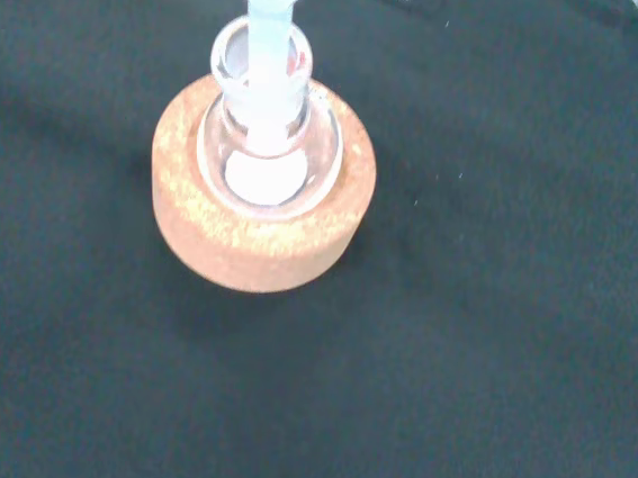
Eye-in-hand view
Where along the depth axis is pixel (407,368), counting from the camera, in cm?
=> 24.3 cm.
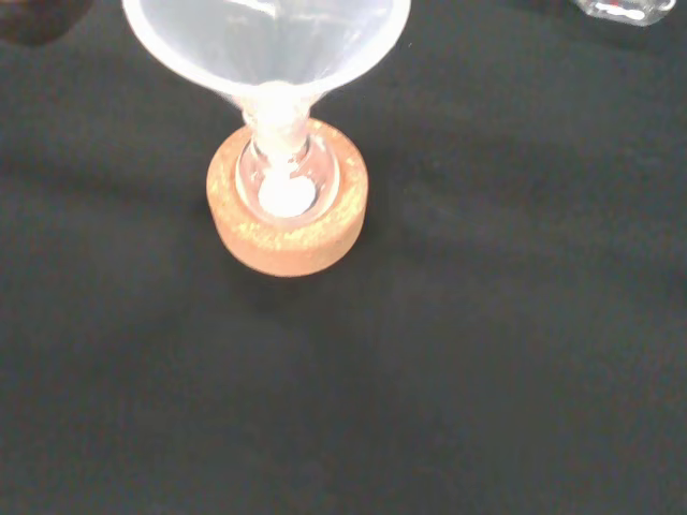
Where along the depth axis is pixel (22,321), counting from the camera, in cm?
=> 31.2 cm.
